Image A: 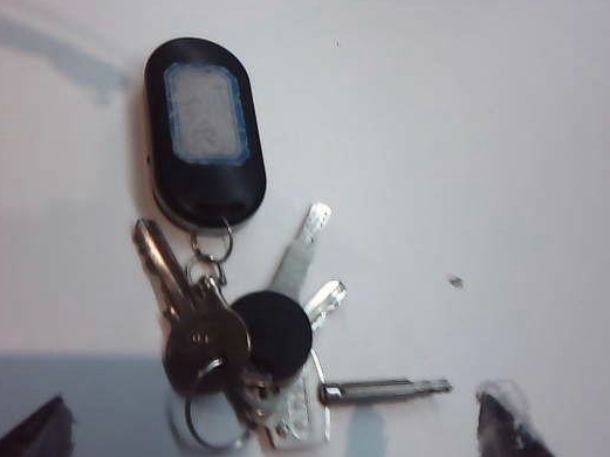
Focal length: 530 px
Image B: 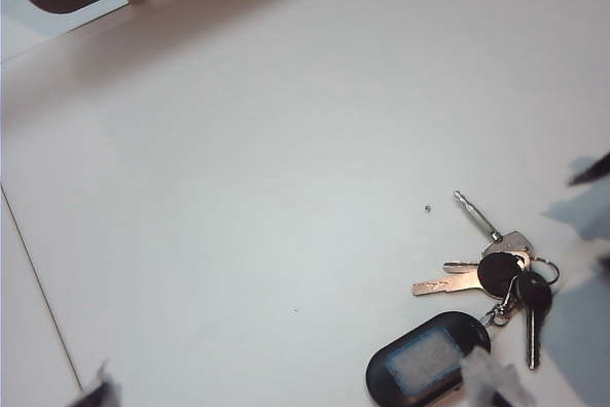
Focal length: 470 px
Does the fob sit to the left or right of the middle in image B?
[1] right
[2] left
1

